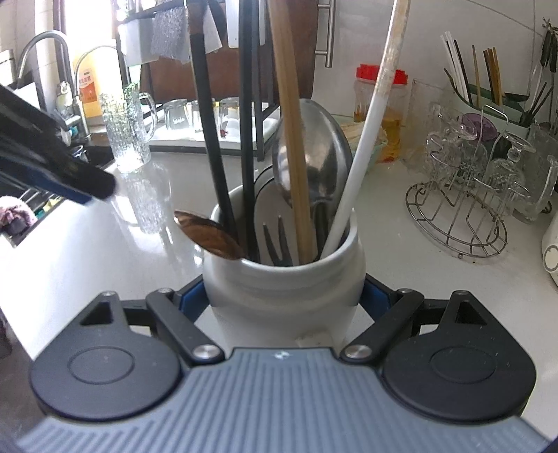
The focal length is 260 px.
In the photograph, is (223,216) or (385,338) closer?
(385,338)

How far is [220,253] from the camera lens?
0.270 ft

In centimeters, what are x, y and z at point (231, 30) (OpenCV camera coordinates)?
(-8.1, -27.9, 31.4)

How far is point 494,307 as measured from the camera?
0.19 meters

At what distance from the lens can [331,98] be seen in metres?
0.48

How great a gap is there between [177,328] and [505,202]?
406mm

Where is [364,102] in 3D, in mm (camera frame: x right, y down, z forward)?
(136, -191, 396)

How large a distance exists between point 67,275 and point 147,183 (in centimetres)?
20.6

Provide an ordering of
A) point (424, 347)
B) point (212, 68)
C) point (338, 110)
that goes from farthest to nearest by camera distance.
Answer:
point (338, 110) > point (212, 68) > point (424, 347)

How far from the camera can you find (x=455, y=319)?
0.06 m

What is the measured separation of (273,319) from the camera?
3.29 inches

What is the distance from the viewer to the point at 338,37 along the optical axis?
0.39 metres

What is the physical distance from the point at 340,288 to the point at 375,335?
0.092 feet

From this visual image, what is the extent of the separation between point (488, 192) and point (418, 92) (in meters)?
0.21

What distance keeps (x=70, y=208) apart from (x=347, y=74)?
1.850 feet

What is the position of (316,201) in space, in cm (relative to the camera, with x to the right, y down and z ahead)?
(1.2, -0.5, 9.2)

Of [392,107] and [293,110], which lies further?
[392,107]

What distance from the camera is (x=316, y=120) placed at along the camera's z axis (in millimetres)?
92

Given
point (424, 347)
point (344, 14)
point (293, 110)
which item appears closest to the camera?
point (424, 347)

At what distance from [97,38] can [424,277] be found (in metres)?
0.99

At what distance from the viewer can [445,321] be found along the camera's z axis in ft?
0.20

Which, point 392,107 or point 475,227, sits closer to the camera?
point 475,227

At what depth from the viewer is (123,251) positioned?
259 mm
